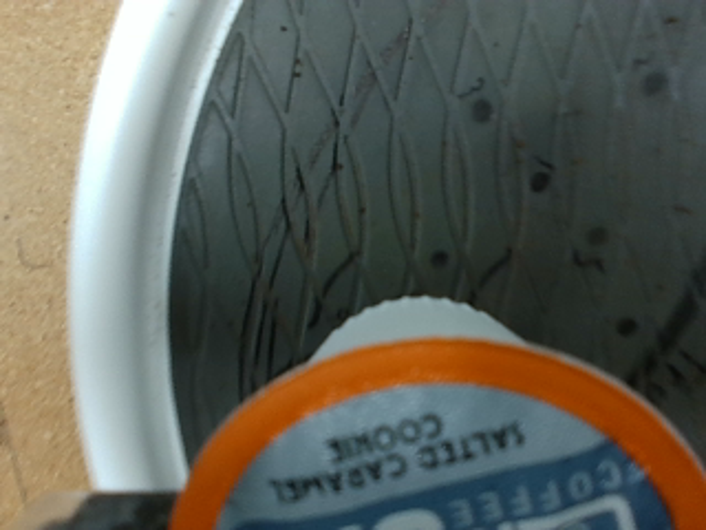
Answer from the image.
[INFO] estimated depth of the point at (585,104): 12.2 cm
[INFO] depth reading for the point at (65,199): 30.9 cm
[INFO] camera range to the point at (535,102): 12.2 cm
